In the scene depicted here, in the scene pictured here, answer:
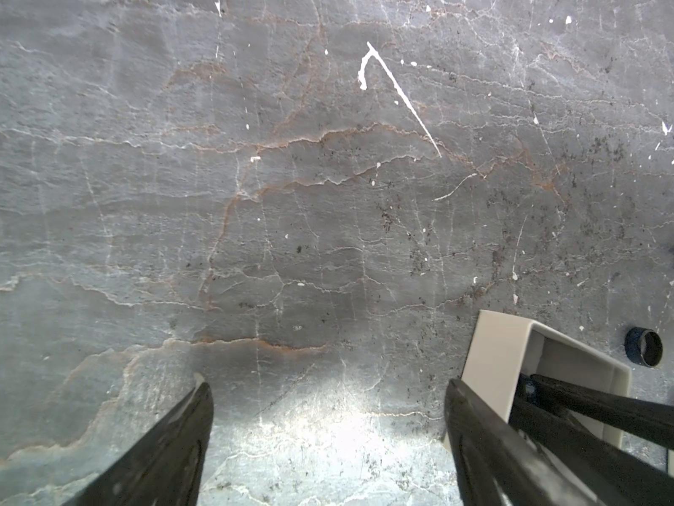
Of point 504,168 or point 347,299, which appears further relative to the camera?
point 504,168

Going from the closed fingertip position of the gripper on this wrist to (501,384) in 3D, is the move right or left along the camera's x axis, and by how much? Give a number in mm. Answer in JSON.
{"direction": "right", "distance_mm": 78}

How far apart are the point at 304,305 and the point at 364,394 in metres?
0.052

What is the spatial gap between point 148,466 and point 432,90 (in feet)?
0.625

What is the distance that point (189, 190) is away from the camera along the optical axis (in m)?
0.123

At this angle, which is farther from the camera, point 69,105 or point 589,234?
point 589,234

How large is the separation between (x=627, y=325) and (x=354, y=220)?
0.665ft

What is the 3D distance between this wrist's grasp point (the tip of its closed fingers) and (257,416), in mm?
51

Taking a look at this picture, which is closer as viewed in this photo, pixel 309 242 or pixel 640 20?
pixel 309 242

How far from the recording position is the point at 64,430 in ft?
0.356

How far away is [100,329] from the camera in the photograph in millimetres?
112

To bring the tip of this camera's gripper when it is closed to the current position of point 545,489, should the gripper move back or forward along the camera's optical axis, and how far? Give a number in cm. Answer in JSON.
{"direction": "back", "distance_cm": 4.7}

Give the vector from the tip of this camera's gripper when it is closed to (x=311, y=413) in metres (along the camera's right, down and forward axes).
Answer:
(-0.010, 0.024, 0.038)

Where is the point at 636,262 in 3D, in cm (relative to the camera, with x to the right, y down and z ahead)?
(20.8, 0.6, 20.3)

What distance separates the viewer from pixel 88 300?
112 mm

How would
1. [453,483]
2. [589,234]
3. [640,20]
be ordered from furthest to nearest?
[640,20]
[589,234]
[453,483]

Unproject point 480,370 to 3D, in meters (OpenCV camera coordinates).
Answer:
(0.072, 0.055, 0.146)

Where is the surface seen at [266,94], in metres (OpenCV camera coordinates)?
(-0.035, -0.072, 0.134)

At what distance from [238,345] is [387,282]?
77 millimetres

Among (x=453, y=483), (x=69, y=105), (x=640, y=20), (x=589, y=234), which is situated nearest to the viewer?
(x=69, y=105)

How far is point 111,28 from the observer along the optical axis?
116 mm

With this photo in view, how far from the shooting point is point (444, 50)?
0.165 m

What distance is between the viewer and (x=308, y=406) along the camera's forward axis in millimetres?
135

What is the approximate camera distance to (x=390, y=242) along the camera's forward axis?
0.492ft

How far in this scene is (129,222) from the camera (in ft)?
0.382
